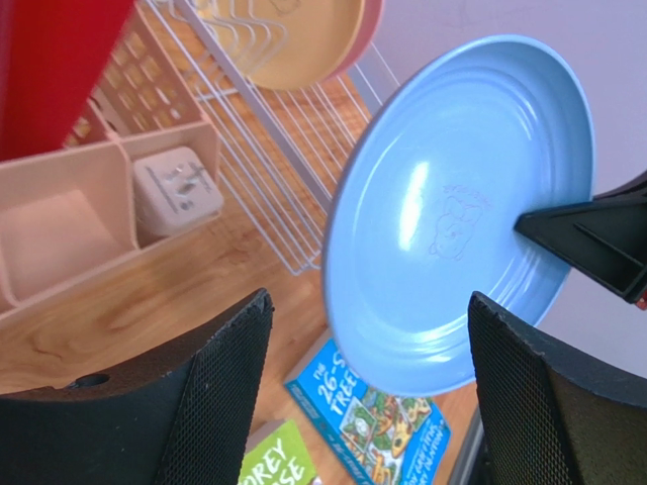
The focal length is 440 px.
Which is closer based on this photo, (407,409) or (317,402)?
(317,402)

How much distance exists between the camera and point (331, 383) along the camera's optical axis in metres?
0.418

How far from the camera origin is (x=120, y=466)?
6.4cm

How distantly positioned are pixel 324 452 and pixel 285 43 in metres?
0.431

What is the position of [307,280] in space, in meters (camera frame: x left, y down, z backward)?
(0.016, 0.042, -0.485)

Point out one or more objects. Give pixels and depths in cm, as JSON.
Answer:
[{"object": "cream plate", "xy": [277, 41], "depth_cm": 49.9}]

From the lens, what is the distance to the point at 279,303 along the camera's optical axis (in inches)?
17.47

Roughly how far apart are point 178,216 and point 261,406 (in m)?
0.178

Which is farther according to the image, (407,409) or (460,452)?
(460,452)

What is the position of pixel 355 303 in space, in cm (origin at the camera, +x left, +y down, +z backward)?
(-1.6, 3.0, -21.1)

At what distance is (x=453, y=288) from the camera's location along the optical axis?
25.6 cm

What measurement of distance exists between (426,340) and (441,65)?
0.146 metres

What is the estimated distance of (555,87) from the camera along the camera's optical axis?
0.229 m

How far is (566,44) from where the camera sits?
1.972ft

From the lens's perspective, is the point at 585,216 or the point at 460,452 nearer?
the point at 585,216

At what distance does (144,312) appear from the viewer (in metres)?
0.349

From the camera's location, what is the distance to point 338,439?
0.403 m

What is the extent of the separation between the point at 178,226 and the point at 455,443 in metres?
0.448
